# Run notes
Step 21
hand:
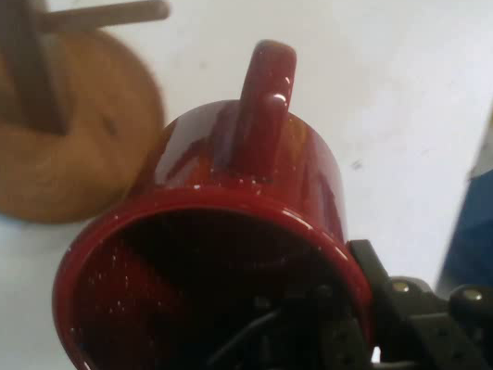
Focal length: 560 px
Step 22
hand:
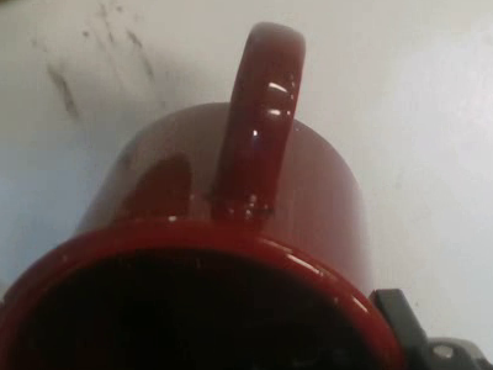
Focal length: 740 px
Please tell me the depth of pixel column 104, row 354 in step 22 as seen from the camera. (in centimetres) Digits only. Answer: 20.1
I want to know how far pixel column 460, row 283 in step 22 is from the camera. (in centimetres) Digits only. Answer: 30.1
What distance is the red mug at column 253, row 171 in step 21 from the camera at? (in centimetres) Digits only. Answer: 14.2
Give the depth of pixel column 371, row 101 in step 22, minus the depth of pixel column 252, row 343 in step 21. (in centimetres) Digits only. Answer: 16.3
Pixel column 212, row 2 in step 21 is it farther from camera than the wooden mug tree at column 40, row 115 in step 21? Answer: yes
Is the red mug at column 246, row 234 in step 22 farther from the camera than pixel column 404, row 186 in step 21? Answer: no
